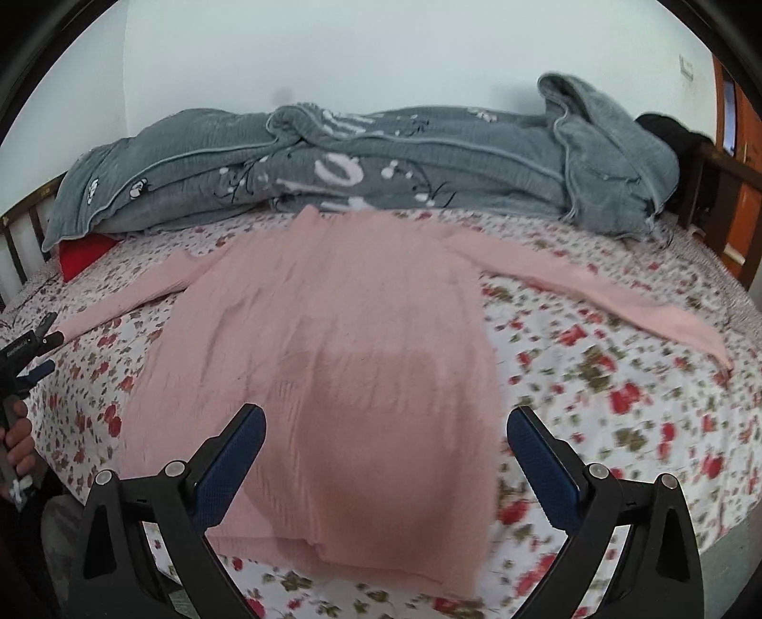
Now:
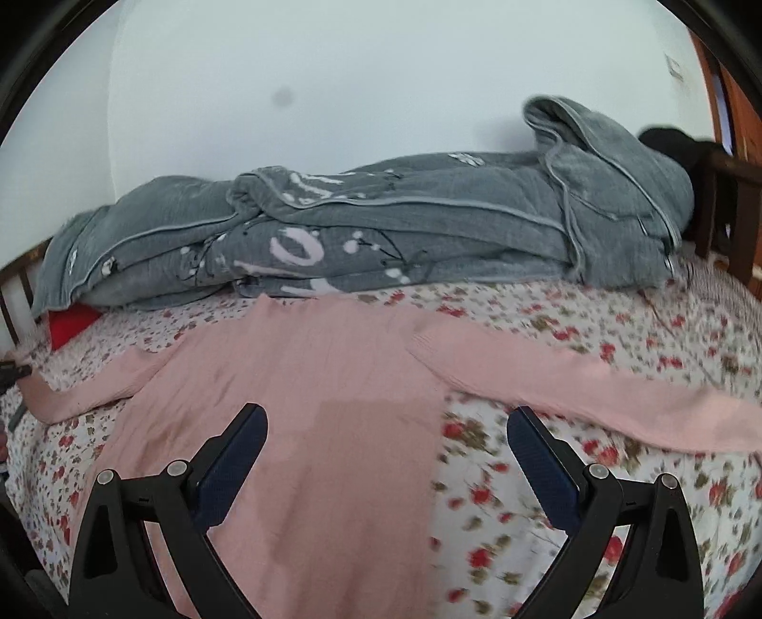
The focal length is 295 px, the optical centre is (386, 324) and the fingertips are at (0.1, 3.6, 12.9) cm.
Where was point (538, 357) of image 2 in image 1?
[538, 261]
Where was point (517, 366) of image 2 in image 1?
[525, 263]
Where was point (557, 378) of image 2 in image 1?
[552, 272]
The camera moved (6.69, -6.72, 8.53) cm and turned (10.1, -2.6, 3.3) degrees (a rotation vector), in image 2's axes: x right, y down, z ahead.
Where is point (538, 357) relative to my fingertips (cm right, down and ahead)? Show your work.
Same point in image 1: (538, 261)
Lens distortion: too large to triangulate
Estimated depth ≈ 26.0 cm
Right of the camera ≈ 14.9 cm
Down from the camera ≈ 3.2 cm
From the fingertips = (right, down, depth) - fingertips = (14.9, 3.2, 26.0) - (0.1, 3.6, 12.9) = (14.8, -0.4, 13.1) cm
If I closed now, would that point be between the fingertips? no
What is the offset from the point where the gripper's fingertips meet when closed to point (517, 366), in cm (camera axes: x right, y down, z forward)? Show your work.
Same point in image 1: (525, 263)
Lens distortion: too large to triangulate
Estimated depth ≈ 25.1 cm
Right of the camera ≈ 12.1 cm
Down from the camera ≈ 3.9 cm
From the fingertips = (right, down, depth) - fingertips = (12.1, 3.9, 25.1) - (0.1, 3.6, 12.9) = (12.0, 0.3, 12.2) cm
If I closed now, would that point be between the fingertips? no
